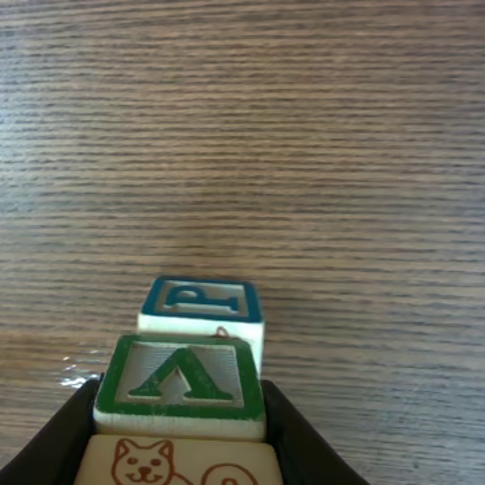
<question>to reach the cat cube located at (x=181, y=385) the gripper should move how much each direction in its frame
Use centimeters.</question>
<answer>right: 0.1, then up: 1.1, then back: 0.7</answer>
